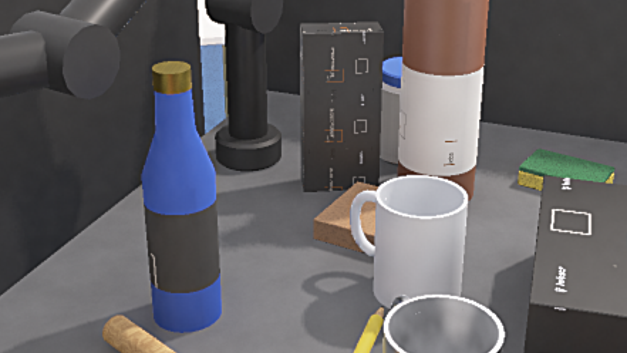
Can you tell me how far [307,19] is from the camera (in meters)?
1.28

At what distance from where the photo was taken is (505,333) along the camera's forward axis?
30.91 inches

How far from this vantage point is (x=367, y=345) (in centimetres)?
75.5

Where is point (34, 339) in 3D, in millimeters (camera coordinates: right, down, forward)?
(-235, 137, 787)

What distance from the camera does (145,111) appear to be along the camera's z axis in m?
1.23

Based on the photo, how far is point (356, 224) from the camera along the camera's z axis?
861mm

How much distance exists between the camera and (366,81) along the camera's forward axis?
973 mm

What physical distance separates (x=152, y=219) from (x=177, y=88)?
11.5cm

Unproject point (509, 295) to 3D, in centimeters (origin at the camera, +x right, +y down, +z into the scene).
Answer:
(18.3, 11.1, 83.8)

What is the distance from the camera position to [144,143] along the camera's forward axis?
1.24 m

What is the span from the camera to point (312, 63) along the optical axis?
957 mm

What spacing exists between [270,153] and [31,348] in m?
0.39

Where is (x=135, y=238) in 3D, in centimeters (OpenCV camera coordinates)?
(-18.1, 6.3, 93.7)

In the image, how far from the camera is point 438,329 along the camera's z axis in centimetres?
70.0
